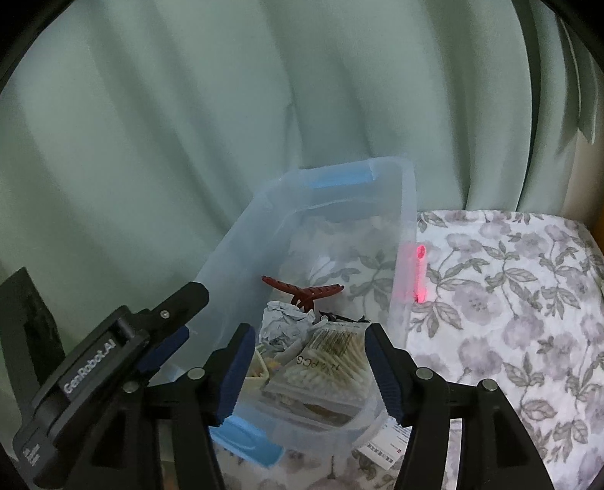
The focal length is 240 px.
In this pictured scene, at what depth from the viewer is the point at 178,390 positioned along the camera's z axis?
0.205ft

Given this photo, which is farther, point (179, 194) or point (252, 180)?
point (252, 180)

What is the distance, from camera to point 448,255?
322 mm

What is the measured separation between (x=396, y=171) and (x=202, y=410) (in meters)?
0.294

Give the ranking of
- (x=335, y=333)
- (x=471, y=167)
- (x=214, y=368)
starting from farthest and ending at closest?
(x=471, y=167) → (x=335, y=333) → (x=214, y=368)

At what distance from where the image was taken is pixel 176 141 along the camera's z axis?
321mm

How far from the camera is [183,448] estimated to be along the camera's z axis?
0.126ft

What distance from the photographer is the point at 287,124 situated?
36.2cm

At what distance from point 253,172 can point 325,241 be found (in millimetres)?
178

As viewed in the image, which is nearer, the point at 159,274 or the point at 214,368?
the point at 214,368

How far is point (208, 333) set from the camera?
24.1 cm

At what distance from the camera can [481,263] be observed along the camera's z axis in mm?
283

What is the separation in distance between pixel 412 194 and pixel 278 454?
0.804 ft

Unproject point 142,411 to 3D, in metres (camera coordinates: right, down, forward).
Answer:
(-0.053, 0.052, 0.049)

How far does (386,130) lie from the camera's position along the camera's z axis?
30.7cm

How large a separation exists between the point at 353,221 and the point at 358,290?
11.5cm

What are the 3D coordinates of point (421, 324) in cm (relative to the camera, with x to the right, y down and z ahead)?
(15.3, 10.0, 26.2)

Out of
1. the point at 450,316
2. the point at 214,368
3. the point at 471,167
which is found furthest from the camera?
the point at 471,167

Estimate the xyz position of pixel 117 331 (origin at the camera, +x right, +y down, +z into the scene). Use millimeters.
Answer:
(-96, 42, 88)

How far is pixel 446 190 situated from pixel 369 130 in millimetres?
174

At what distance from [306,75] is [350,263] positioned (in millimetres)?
311

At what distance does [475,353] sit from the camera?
201 millimetres

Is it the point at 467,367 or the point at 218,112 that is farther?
the point at 218,112
